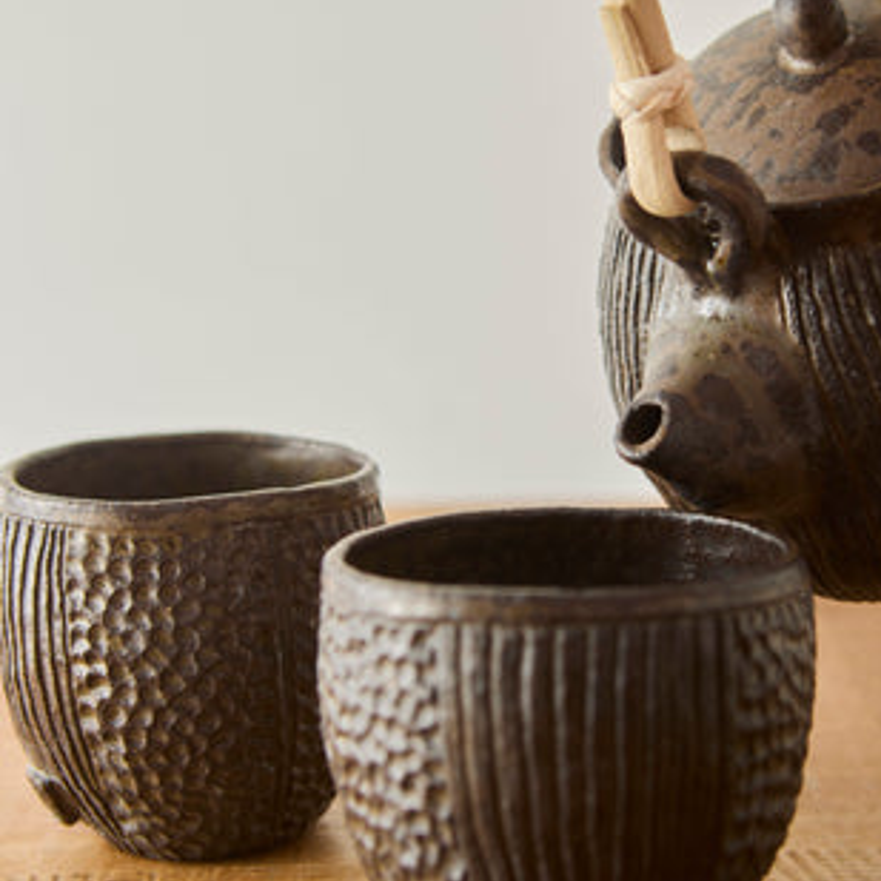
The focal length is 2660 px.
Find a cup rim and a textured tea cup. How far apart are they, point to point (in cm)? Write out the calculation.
Cup rim: at (568, 597), depth ≈ 45.6 cm
Textured tea cup: at (565, 745), depth ≈ 45.8 cm
Gap in the image plane ≈ 2.6 cm
Depth gap = 45.8 − 45.6 = 0.2 cm
Straight-line distance = √(gap in the image plane² + depth gap²) = √(2.6² + 0.2²) = 2.6 cm
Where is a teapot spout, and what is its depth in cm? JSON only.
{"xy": [728, 434], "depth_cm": 51.6}
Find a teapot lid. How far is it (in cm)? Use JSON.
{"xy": [859, 81], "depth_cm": 53.2}
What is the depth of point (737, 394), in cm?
51.8
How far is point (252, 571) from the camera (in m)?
0.560
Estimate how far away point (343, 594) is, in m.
0.480
